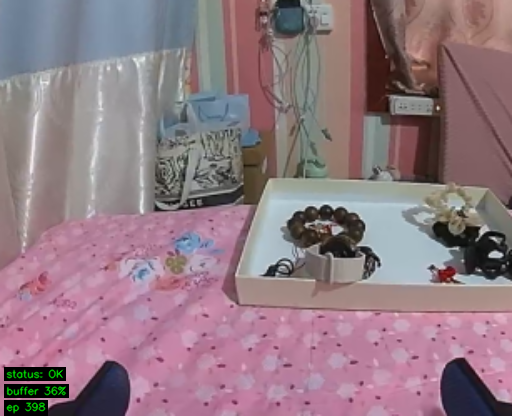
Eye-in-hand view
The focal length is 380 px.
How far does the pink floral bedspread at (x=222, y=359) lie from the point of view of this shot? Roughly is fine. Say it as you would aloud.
twenty-nine centimetres
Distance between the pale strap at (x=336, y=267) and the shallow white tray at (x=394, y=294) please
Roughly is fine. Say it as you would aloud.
six centimetres
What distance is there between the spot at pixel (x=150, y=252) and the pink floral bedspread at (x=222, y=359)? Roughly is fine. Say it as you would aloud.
nineteen centimetres
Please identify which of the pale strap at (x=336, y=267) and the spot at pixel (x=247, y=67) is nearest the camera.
the pale strap at (x=336, y=267)
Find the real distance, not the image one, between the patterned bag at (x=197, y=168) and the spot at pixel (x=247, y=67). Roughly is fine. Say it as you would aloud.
forty-nine centimetres
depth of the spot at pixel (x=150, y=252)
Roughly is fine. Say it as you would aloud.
forty-four centimetres
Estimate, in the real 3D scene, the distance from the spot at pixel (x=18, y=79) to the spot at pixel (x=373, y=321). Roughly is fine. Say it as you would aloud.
fifty-three centimetres
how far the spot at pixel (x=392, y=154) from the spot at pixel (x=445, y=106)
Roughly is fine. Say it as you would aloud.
twenty-seven centimetres
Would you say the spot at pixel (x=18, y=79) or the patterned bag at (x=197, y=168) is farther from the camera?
the patterned bag at (x=197, y=168)
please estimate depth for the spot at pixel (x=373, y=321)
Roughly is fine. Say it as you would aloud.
thirty-two centimetres
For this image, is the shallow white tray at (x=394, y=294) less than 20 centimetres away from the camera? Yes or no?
no
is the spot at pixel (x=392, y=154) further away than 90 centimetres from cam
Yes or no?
yes
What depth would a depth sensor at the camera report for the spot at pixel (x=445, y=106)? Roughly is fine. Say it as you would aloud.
one hundred five centimetres
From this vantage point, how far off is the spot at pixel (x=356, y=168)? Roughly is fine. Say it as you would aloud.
one hundred twenty-eight centimetres
